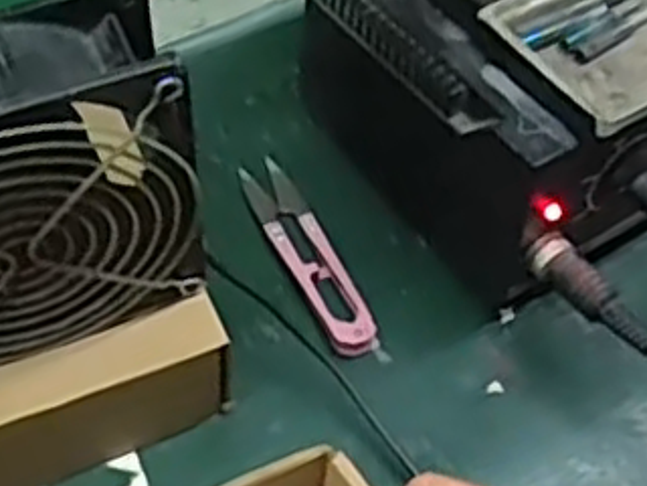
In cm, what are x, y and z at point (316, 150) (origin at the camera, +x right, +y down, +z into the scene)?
(-0.3, -4.2, 52.9)

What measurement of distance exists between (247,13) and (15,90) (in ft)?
0.885

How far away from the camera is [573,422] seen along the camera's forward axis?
460mm

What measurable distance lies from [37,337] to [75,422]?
0.153ft

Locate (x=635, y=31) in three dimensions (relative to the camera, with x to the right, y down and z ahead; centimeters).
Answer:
(11.7, -7.9, 44.3)

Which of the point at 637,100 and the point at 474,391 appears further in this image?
the point at 474,391

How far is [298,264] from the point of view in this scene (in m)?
0.484

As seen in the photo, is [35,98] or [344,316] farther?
[344,316]

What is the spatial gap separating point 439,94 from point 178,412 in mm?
155

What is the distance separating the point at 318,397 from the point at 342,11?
0.155 m

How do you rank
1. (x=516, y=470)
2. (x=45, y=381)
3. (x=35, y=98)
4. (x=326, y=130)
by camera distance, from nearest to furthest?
(x=35, y=98) → (x=45, y=381) → (x=516, y=470) → (x=326, y=130)

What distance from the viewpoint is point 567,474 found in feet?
1.473

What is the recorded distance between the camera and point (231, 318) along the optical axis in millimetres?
475

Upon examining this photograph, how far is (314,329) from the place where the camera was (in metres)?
0.472

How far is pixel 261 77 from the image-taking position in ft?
1.808

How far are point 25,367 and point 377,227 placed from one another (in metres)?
0.170

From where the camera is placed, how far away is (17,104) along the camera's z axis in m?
0.312

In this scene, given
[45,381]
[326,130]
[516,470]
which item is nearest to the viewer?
[45,381]

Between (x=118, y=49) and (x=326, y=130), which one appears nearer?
(x=118, y=49)

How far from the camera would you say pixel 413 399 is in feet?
1.511

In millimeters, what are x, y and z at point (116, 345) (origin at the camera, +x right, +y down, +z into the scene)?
(-74, 37, 416)

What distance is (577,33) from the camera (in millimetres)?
436

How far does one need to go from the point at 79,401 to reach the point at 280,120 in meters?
0.184
